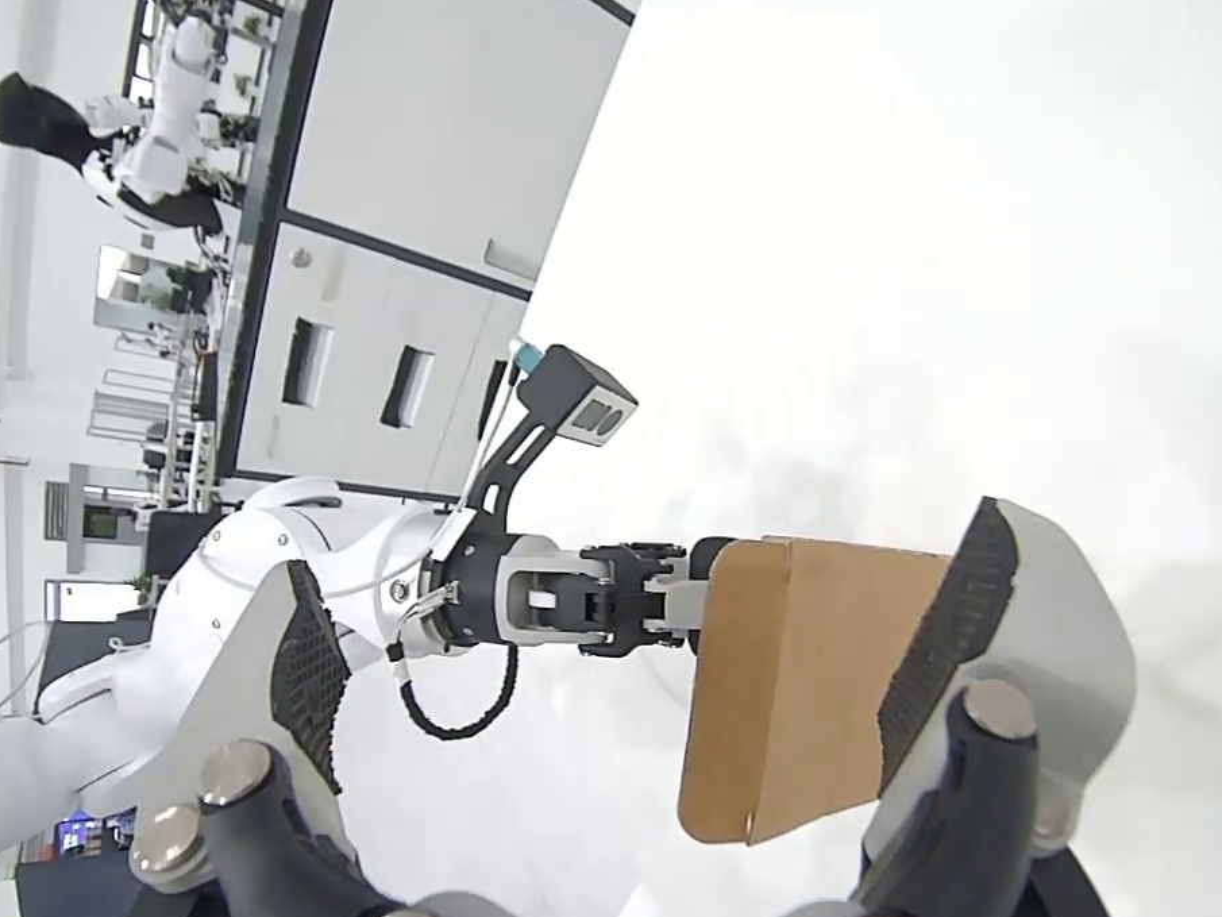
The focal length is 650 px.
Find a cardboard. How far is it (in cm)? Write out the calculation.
Pixel: (808, 624)
Edges: (793, 828), (832, 542)
Span in the image = sqrt((832 - 793)**2 + (828 - 542)**2) = 289 px
Actual span ~ 7.6 cm
Distance from the camera = focal length * actual span / span in the image = 650 * 7.6 / 289 = 17.1 cm
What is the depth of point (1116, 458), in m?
0.24
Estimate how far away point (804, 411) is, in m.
0.36
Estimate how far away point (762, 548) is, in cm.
15.5
